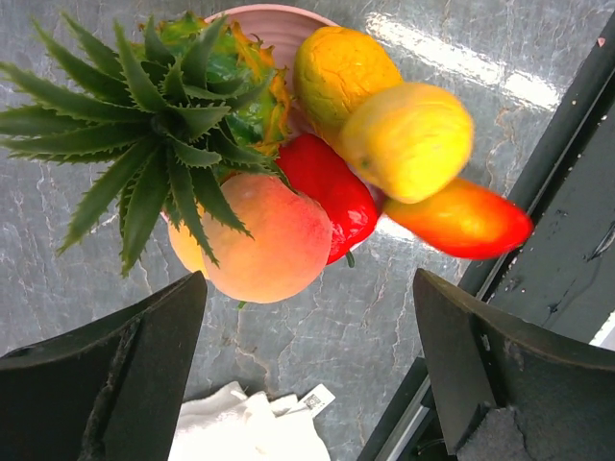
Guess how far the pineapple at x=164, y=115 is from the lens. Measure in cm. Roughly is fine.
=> approximately 15 centimeters
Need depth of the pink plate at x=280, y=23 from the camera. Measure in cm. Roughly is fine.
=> approximately 26 centimeters
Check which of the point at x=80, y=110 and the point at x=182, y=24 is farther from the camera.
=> the point at x=182, y=24
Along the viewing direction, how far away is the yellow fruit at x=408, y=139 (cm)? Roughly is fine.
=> approximately 19 centimeters
